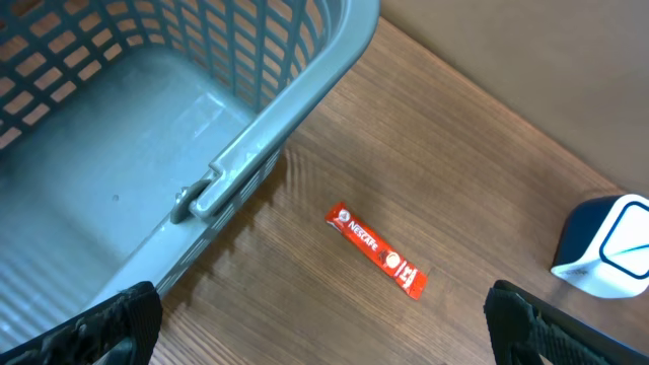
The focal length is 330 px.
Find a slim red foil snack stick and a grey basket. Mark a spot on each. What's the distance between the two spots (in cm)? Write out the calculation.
Slim red foil snack stick: at (411, 279), depth ≈ 42.0 cm
Grey basket: at (125, 111), depth ≈ 40.2 cm
Difference in the image plane ≈ 41.5 cm
Depth difference = 42.0 - 40.2 = 1.8 cm
Distance = sqrt(difference in the image plane^2 + depth difference^2) = sqrt(41.5^2 + 1.8^2) = 41.5 cm
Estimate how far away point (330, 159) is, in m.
0.453
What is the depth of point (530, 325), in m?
0.075
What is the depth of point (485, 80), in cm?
51.1
